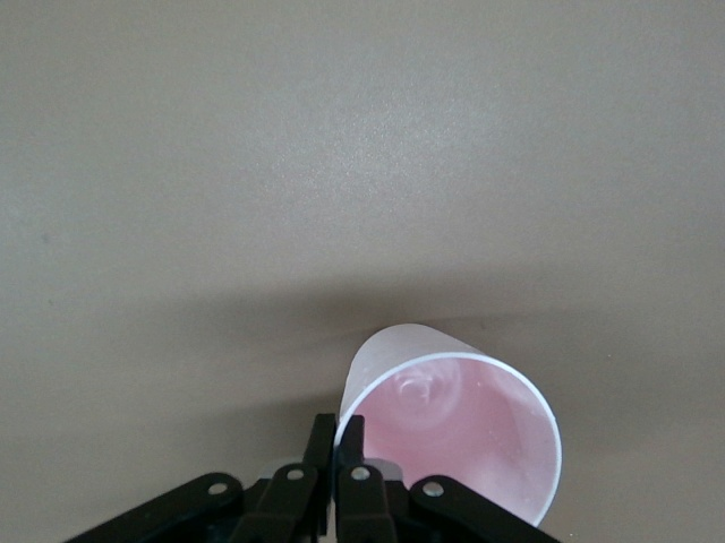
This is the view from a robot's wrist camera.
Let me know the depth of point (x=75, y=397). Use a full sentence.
The z-distance from the camera to point (x=75, y=397) is 0.225 meters.
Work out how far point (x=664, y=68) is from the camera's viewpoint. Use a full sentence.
As far as I can tell, point (x=664, y=68) is 0.205 meters from the camera.
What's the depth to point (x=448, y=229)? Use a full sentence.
Relative to the camera, point (x=448, y=229) sits at a depth of 0.214 meters.
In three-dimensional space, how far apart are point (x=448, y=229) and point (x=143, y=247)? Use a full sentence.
Going straight from point (x=448, y=229) to point (x=143, y=247) covers 0.150 meters.
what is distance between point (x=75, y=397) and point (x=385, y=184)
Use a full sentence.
Between point (x=75, y=397) and point (x=385, y=184), the distance is 0.193 meters.
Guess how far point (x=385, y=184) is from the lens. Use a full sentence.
From where the picture was taken, point (x=385, y=184) is about 0.212 meters away.
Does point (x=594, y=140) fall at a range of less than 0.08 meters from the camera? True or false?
False
